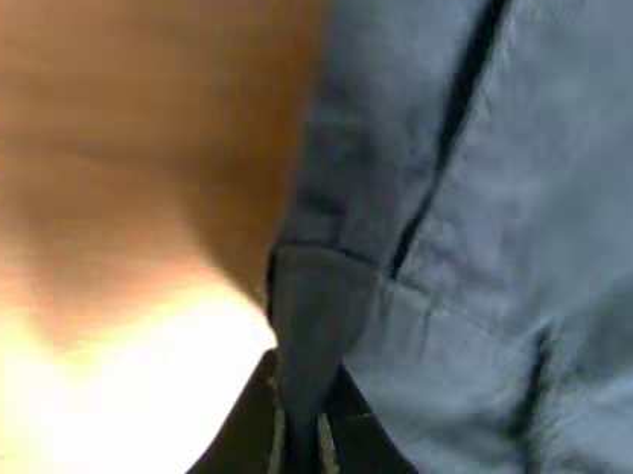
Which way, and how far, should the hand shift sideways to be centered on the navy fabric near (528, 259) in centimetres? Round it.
9 cm to the right.

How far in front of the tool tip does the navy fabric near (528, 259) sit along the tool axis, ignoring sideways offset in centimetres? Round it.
10 cm.

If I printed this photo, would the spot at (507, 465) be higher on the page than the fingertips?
No.

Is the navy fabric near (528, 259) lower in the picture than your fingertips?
No.

